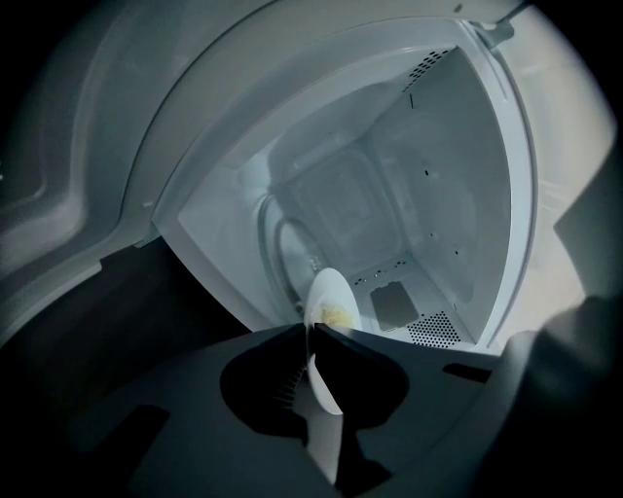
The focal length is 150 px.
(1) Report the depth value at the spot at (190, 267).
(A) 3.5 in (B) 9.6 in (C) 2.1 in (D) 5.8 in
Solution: A
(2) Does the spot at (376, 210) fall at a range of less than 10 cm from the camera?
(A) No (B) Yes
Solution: A
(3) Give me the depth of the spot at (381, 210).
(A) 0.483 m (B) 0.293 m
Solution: B
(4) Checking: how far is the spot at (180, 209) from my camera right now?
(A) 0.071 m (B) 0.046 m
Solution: A
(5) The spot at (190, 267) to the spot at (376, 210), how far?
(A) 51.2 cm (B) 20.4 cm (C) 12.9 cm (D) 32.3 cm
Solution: D
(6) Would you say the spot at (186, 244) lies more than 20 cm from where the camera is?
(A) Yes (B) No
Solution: B
